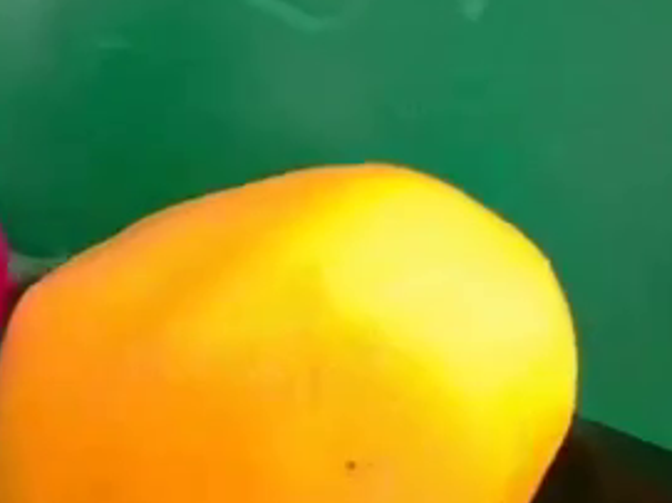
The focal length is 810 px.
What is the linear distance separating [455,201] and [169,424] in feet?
0.117

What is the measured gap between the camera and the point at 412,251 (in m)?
0.079

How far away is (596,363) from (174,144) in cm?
7.3

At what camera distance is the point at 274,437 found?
7.5 centimetres

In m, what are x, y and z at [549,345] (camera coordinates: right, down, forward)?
(0.020, 0.009, 0.084)

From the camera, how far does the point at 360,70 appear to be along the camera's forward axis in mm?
116

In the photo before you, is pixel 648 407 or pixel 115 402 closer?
pixel 115 402

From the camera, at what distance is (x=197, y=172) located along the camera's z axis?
11.3 centimetres

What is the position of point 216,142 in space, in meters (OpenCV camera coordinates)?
(-0.017, -0.015, 0.113)

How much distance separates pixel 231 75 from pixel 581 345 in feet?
0.222

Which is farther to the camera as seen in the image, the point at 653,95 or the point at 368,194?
the point at 653,95

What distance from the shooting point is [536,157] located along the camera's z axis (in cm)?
12.5

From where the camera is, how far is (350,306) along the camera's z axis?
7.5cm

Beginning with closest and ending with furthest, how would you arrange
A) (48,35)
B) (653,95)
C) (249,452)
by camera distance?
(249,452), (48,35), (653,95)

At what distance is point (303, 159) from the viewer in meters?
0.117

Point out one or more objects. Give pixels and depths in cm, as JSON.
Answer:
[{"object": "yellow-orange lemon", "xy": [278, 412], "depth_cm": 7.5}]

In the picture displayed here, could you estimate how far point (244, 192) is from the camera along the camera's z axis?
0.085 metres
